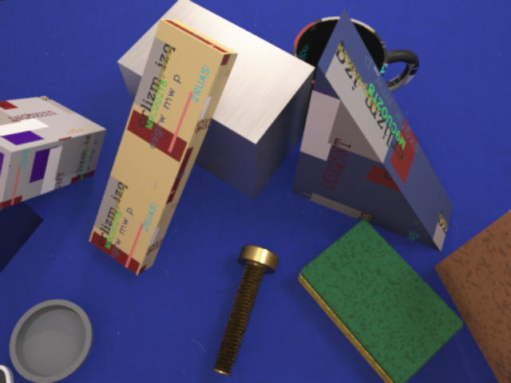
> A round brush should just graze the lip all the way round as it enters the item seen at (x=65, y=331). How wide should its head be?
49mm
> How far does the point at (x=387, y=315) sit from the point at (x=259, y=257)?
99mm
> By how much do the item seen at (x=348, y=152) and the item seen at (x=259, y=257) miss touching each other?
61mm
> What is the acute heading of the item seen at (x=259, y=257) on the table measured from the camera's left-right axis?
72 degrees
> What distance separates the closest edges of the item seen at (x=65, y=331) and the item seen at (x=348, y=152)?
184mm
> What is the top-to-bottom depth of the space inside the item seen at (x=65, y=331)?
10mm
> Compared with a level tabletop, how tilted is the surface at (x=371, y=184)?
90 degrees
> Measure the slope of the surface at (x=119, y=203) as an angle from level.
46 degrees
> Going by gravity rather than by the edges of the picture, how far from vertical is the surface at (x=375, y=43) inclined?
1 degree
